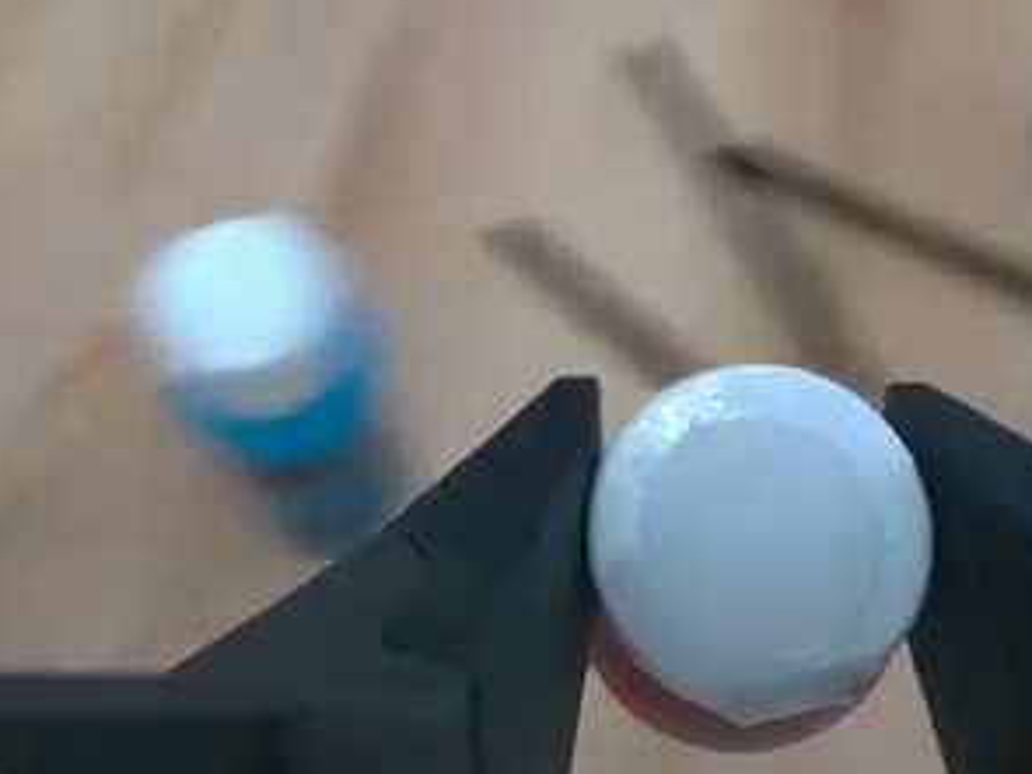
A card covers exactly one half of the image, left or right. Which half must it be if the white cap at pixel (757,492) is showing? -> left
Does moving the white cap at pixel (757,492) to the image centre require increasing its x-coordinate? -> no
